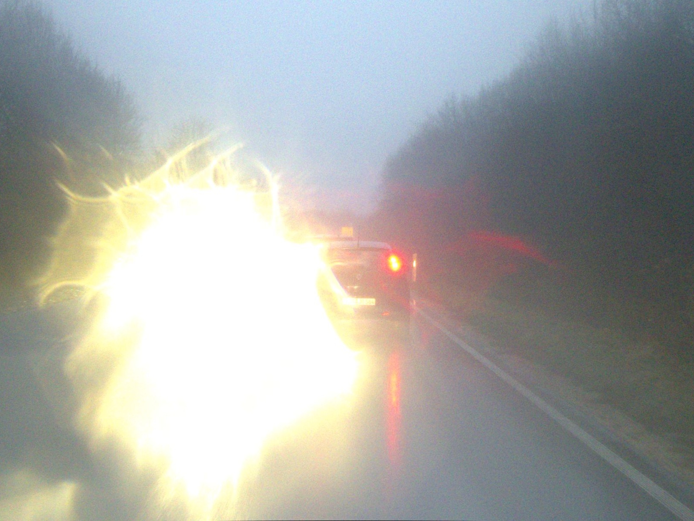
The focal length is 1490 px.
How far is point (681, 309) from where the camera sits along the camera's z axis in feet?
109

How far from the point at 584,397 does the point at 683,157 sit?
896 inches

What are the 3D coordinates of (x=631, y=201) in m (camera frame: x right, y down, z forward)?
(6.97, -1.43, 36.43)

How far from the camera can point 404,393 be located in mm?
22712

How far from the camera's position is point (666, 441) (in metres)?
11.1

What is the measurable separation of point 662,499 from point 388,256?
14219 mm

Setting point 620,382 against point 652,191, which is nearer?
point 620,382

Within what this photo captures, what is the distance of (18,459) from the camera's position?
32.4ft

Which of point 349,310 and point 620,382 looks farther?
point 349,310

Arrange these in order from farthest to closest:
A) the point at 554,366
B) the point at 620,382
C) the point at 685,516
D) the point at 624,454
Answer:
the point at 554,366 > the point at 620,382 > the point at 624,454 > the point at 685,516

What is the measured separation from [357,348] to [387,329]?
0.54 metres

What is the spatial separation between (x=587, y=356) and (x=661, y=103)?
62.8ft

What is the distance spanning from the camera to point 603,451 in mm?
10738

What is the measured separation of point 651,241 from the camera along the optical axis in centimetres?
3727

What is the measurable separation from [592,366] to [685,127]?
19558 millimetres

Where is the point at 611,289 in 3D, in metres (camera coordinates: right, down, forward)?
(7.40, 0.81, 41.66)

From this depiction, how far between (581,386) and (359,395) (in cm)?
733

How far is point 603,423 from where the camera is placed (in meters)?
12.8

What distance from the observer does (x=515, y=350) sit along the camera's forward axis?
20951 mm

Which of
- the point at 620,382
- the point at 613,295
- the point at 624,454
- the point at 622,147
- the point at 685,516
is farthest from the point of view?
the point at 613,295

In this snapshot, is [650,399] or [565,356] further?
[565,356]

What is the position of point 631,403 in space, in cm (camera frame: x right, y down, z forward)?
(263, 131, 1374)

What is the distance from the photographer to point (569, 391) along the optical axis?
1508 centimetres
